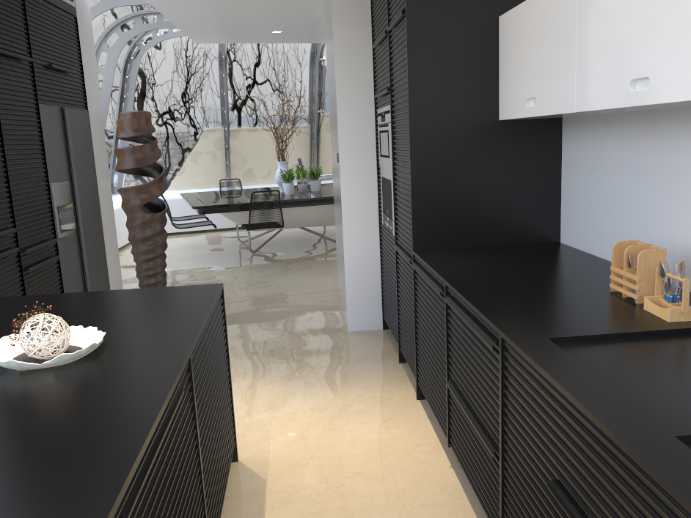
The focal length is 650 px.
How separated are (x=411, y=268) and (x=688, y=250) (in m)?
1.53

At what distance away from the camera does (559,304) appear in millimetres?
2280

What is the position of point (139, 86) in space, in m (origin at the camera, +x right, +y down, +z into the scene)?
(-3.30, -2.78, 10.49)

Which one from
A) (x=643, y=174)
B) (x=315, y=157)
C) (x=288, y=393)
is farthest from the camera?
(x=315, y=157)

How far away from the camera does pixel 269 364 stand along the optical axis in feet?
14.3

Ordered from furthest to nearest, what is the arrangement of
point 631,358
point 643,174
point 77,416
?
point 643,174, point 631,358, point 77,416

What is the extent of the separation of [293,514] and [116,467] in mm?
1479

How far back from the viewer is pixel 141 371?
1796mm

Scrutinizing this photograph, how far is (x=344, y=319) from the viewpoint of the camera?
5.37 m

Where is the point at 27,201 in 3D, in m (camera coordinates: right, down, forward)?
(-2.08, -0.37, 4.26)

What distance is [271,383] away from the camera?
4.01 m

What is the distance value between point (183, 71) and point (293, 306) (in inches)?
246

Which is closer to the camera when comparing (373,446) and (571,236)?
(373,446)

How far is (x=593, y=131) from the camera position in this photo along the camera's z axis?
3082 millimetres

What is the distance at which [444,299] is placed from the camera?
281cm

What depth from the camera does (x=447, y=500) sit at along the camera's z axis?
2.63 metres

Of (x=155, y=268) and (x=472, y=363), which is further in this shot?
(x=155, y=268)

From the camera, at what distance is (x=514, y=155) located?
3.45 metres

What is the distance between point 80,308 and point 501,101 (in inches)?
88.3

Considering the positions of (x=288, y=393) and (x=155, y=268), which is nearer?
(x=288, y=393)

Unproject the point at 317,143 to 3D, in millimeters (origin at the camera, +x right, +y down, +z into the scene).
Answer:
(-491, -2059, 11669)

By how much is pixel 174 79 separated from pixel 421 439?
8.92m

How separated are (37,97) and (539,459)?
4176 mm
